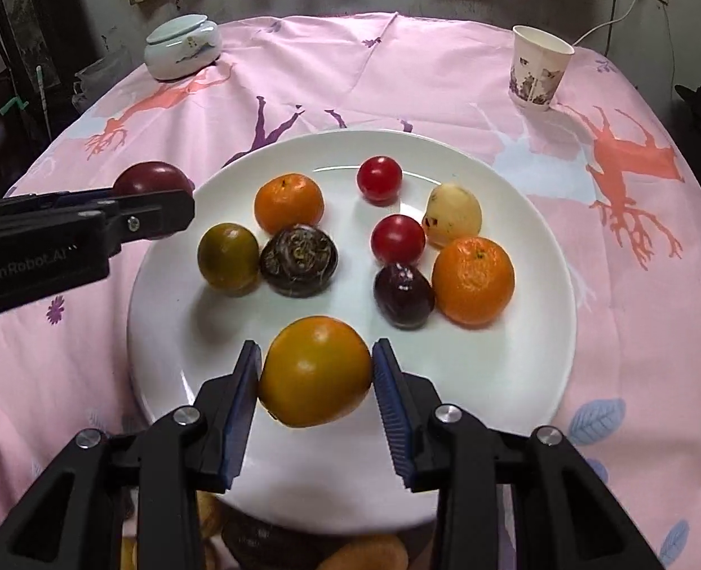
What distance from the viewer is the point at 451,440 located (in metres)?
0.073

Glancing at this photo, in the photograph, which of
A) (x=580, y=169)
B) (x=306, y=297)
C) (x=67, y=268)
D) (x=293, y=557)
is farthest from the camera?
(x=580, y=169)

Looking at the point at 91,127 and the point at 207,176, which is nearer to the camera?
the point at 207,176

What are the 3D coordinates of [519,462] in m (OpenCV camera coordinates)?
(0.040, 0.042, 0.067)

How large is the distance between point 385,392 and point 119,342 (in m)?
0.191

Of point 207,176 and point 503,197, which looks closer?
point 503,197

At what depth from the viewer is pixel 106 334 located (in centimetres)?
20.3

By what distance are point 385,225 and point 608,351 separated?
16.5 centimetres

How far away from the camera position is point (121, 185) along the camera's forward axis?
0.129m

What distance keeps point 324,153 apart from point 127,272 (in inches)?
6.96

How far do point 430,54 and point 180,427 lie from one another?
49.1 cm

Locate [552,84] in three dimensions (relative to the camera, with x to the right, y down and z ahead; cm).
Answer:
(22.3, -20.7, 27.9)

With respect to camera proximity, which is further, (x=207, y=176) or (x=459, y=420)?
(x=207, y=176)

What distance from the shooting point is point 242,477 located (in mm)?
137

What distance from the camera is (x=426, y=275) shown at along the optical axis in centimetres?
20.7

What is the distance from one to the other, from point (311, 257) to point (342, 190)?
78 mm

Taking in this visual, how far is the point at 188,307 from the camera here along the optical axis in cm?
20.0

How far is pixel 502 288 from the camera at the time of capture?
164 mm

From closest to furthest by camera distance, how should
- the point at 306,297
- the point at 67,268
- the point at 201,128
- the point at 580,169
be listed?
the point at 67,268 → the point at 306,297 → the point at 580,169 → the point at 201,128

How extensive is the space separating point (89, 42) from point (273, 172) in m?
1.664

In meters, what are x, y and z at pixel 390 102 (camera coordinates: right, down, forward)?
(0.045, -0.191, 0.328)

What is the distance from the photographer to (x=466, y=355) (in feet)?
0.592

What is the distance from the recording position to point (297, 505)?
12.6cm
